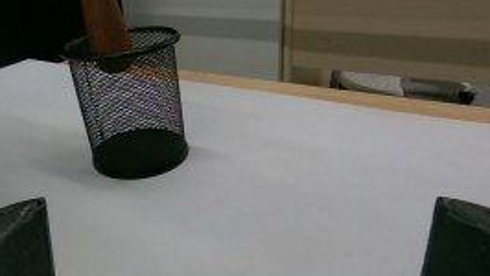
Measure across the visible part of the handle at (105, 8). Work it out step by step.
Actual size: about 2.4 cm
Endpoints: (84, 13), (118, 6)
Size in the image = sqrt((118 - 84)^2 + (13 - 6)^2) = 35 px
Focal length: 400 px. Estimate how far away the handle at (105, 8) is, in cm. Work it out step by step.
Depth = focal length * actual size / size in the image = 400 * 2.4 / 35 = 27.4 cm
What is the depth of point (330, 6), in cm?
134.0
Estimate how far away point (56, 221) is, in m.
0.279
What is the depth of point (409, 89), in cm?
188.8
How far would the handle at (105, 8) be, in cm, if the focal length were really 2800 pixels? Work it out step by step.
Depth = focal length * actual size / size in the image = 2800 * 2.4 / 35 = 192.0 cm
